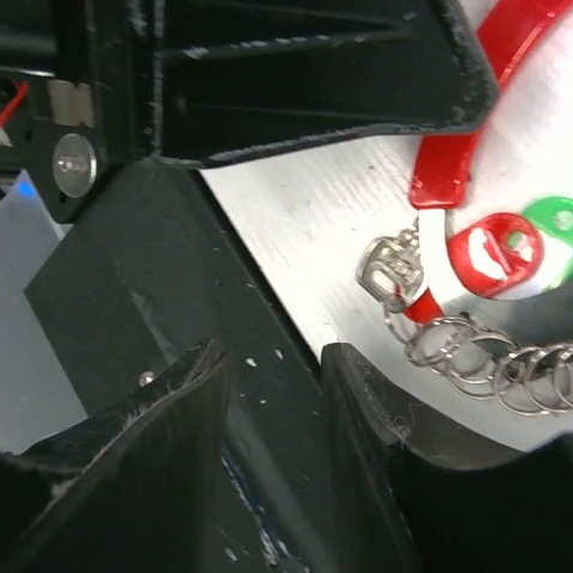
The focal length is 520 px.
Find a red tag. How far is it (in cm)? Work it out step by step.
Location: (497, 263)
Opposite edges: (456, 273), (538, 232)
Apparent size = √((538 − 456)² + (273 − 232)²) = 92 px
True size ≈ 2.6 cm
Distance = focal length × true size ÷ apparent size = 520 × 2.6 ÷ 92 = 14.7 cm
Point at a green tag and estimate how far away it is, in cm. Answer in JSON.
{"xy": [560, 215], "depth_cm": 14.9}
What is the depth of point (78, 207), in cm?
25.2
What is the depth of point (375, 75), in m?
0.10
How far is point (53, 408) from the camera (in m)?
0.29
